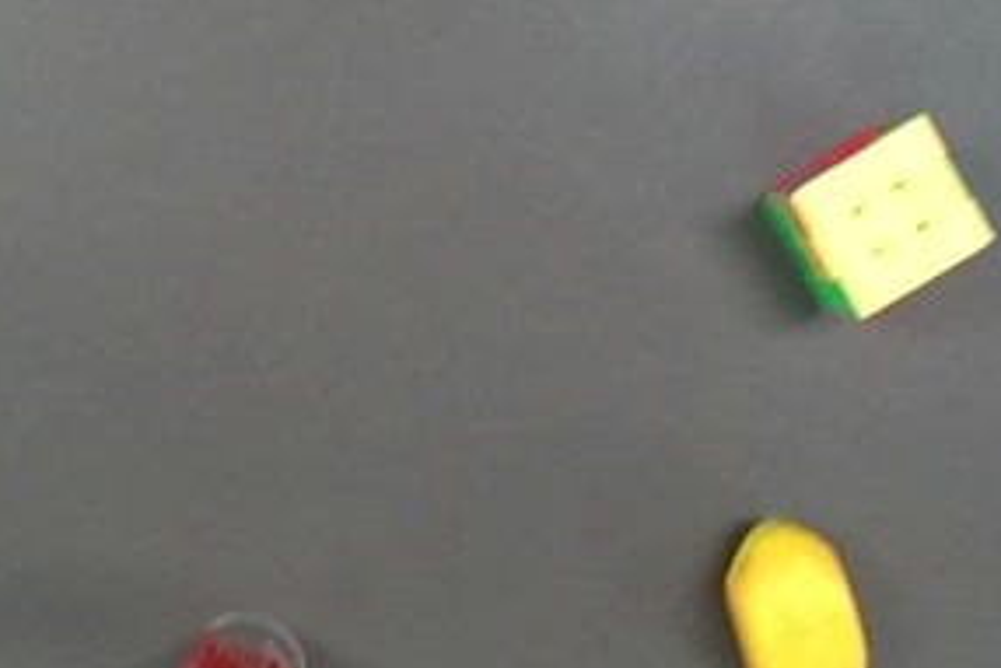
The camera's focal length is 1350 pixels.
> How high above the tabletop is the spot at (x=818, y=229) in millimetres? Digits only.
57
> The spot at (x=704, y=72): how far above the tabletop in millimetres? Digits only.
0
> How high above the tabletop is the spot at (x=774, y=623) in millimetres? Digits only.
50
